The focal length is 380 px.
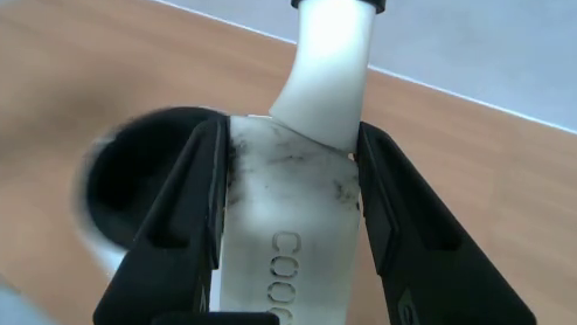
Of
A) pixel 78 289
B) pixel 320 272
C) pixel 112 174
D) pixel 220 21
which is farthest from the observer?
pixel 220 21

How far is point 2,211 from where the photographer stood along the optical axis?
0.508 m

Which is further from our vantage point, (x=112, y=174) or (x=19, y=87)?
(x=19, y=87)

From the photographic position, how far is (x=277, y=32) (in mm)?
782

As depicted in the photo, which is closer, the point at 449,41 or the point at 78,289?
the point at 78,289

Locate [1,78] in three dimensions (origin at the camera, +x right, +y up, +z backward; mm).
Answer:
(-574, 166, -711)

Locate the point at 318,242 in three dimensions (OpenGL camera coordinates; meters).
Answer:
(0.009, -0.025, -0.123)

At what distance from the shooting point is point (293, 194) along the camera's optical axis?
121 millimetres

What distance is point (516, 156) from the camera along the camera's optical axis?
60.8cm

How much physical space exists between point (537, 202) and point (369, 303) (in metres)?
0.293

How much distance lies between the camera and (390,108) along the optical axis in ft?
2.201

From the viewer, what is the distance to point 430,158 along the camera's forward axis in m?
0.597

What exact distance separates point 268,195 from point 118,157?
230 mm

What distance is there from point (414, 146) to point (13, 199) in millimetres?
602

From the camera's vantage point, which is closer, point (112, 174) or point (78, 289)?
point (112, 174)

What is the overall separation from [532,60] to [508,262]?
0.316 meters

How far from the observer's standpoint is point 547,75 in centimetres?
60.3

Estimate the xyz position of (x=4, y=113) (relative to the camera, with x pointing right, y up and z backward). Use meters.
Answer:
(-0.510, 0.086, -0.642)

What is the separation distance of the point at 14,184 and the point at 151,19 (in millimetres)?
509

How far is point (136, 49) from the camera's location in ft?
2.579

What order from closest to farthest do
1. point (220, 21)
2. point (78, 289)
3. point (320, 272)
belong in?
point (320, 272)
point (78, 289)
point (220, 21)

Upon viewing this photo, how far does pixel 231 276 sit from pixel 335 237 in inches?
1.39

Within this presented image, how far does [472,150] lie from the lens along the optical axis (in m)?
0.612
